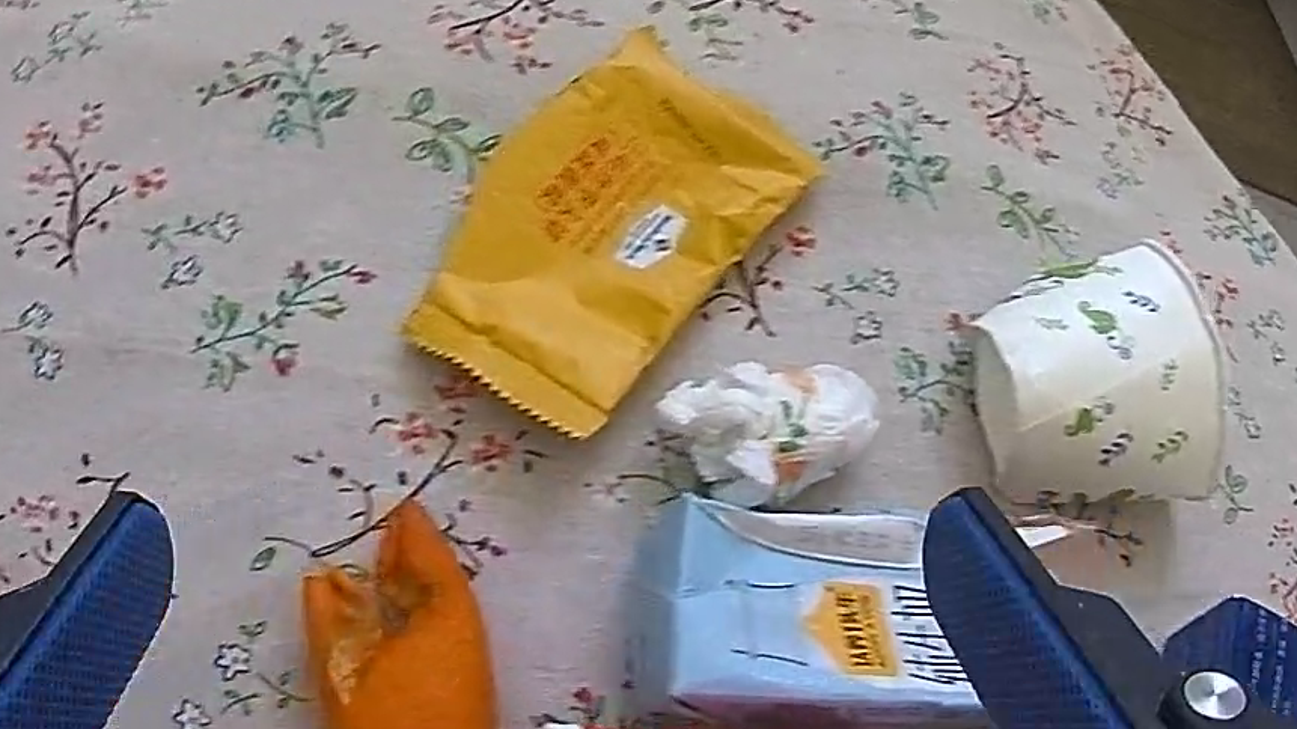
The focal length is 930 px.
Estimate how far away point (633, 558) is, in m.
0.225
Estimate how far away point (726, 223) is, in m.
0.265
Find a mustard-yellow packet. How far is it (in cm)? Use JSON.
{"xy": [607, 217], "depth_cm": 26.6}
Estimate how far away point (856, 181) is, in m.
0.296
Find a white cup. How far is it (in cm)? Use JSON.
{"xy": [1100, 359], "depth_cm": 23.3}
